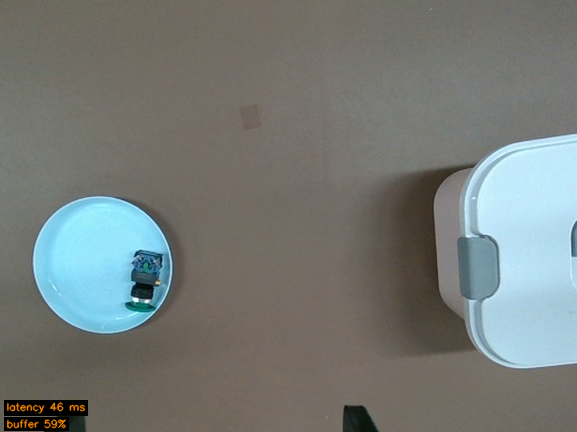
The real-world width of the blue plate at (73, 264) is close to 7.3 inches.
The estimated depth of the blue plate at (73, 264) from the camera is 23.1 inches.
